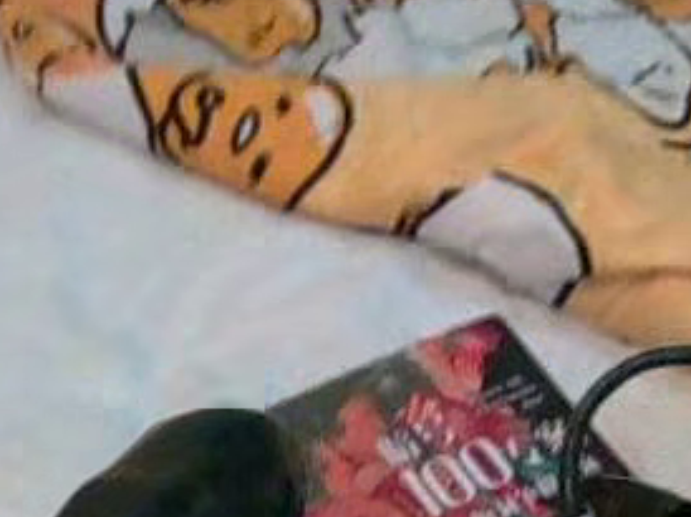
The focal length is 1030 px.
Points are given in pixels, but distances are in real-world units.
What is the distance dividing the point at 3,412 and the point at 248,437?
0.361 metres

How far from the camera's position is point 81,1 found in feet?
2.342

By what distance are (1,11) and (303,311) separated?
1.078 ft

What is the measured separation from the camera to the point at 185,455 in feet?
0.278

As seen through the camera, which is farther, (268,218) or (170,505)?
(268,218)

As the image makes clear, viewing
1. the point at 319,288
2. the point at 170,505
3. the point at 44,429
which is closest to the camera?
the point at 170,505

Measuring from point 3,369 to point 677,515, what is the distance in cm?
28.1

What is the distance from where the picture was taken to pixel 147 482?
8.0 cm

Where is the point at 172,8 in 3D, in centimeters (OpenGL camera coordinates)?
(-10.9, 16.2, -71.4)

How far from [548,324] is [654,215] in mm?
77

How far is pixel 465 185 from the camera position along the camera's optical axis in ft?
1.709

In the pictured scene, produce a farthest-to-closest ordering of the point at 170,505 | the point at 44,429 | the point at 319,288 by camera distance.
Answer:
the point at 319,288 → the point at 44,429 → the point at 170,505

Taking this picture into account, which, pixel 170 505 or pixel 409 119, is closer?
pixel 170 505

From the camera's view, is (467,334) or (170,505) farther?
(467,334)

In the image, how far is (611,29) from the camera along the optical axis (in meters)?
0.764

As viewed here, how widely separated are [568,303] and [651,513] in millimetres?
163

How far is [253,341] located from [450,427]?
10.3 centimetres

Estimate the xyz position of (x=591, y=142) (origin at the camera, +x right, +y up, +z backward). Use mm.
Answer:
(134, 63, -544)

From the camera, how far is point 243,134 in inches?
22.46

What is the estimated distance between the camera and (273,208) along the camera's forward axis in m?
0.558

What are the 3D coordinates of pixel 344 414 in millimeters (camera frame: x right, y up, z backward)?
(0, -65, -422)

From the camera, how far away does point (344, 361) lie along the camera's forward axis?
464mm

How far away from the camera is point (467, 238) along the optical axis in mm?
512
